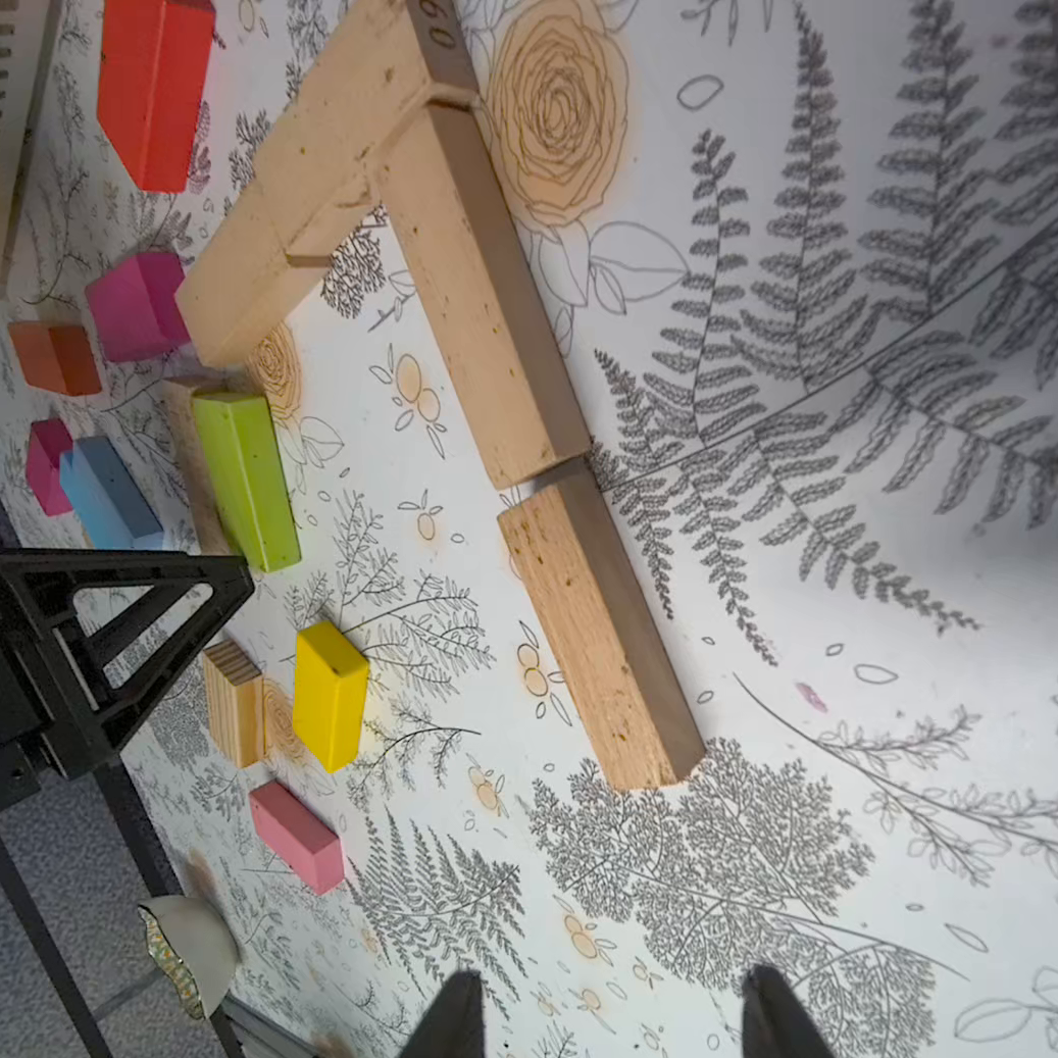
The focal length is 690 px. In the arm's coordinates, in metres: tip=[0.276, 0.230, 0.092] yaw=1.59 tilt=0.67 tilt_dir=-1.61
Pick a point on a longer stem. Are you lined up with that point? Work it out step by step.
Longer stem: pixel (601, 636)
Spot straight below the gripper: (837, 730)
Offset right in the image ≈ -0.055 m
Offset up in the image ≈ 0.011 m
Image right, in the arm's axes = (cos(yaw), sin(yaw)) = (cos(1.59), sin(1.59)) = (-0.019, 1.000)
Image up, in the arm's axes = (-sin(yaw), cos(yaw)) = (-1.000, -0.019)
Move = offset right × image right + offset up × image up = -0.055 × (-0.019, 1.000) + 0.011 × (-1.000, -0.019) = (-0.010, -0.055) m
Goal = tip + move = (0.276, 0.230) + (-0.010, -0.055) = (0.266, 0.175) m
Distance to move = √((-0.010)² + (-0.055)²) = 0.056 m
Lined up (within 0.02 m)? 0.056 ≥ 0.02, so no
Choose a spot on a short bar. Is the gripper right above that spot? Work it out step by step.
Short bar: pixel (314, 182)
Spot straight below the gripper: (837, 730)
Offset right in the image ≈ -0.148 m
Offset up in the image ≈ 0.108 m
Image right, in the arm's axes = (cos(yaw), sin(yaw)) = (cos(1.59), sin(1.59)) = (-0.019, 1.000)
Image up, in the arm's axes = (-sin(yaw), cos(yaw)) = (-1.000, -0.019)
Move = offset right × image right + offset up × image up = -0.148 × (-0.019, 1.000) + 0.108 × (-1.000, -0.019) = (-0.105, -0.150) m
Goal = tip + move = (0.276, 0.230) + (-0.105, -0.150) = (0.171, 0.080) m
Distance to move = √((-0.105)² + (-0.150)²) = 0.183 m
Lined up (within 0.02 m)? 0.183 ≥ 0.02, so no
